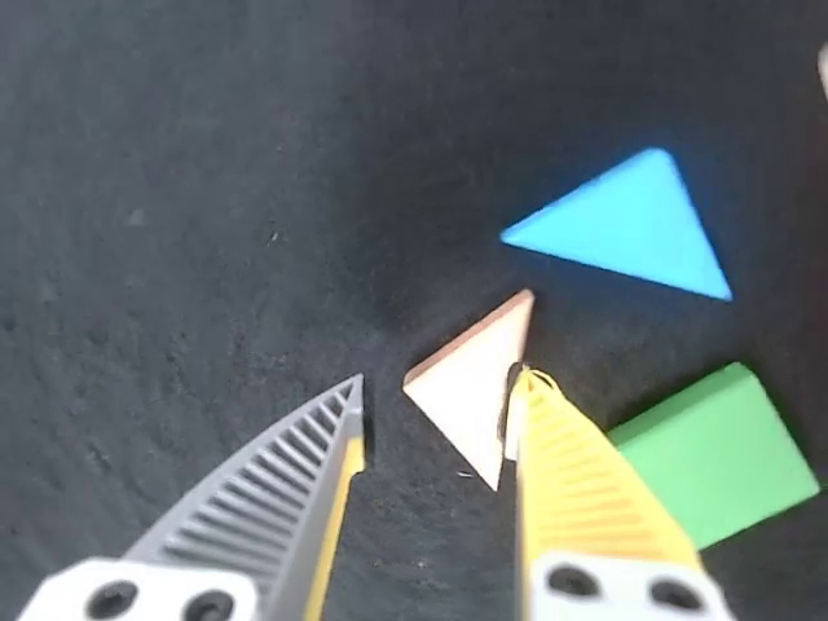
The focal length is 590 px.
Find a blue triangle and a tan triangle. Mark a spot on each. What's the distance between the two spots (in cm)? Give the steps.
Blue triangle: pixel (630, 223), depth: about 11.3 cm
Tan triangle: pixel (458, 384), depth: about 13.1 cm
Gap across the image: about 4.6 cm
Depth gap = 13.1 - 11.3 = 1.8 cm
Total distance = sqrt(gap across the image^2 + depth gap^2) = sqrt(4.6^2 + 1.8^2) = 4.9 cm
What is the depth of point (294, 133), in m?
0.12
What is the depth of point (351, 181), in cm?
12.0
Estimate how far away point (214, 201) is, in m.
0.12
